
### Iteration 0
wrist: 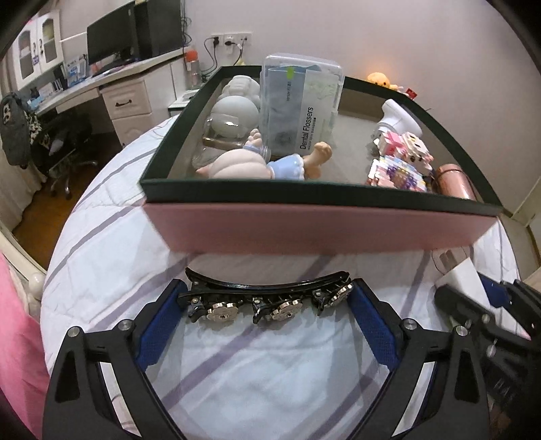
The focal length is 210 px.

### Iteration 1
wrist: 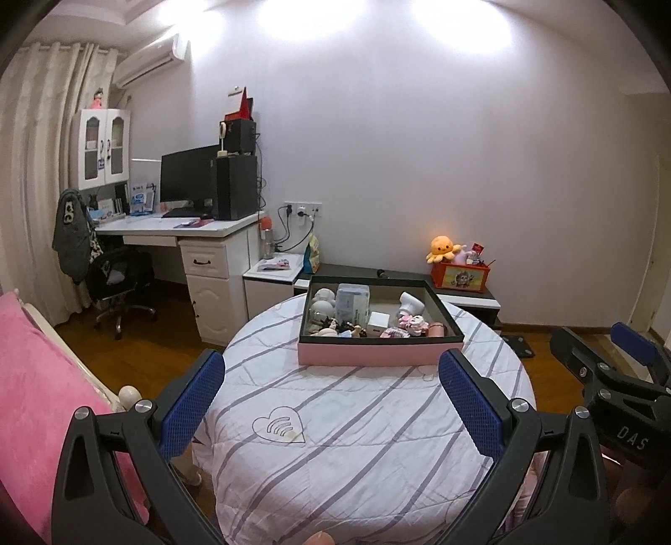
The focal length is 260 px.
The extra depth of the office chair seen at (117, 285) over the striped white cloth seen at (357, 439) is 40.5 in.
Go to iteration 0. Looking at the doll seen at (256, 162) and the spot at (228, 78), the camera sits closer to the doll seen at (256, 162).
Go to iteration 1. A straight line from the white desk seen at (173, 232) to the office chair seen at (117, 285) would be 26.2 in long.
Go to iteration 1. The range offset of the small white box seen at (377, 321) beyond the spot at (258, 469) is 10.2 in.
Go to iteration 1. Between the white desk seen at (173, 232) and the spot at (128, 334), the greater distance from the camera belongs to the spot at (128, 334).
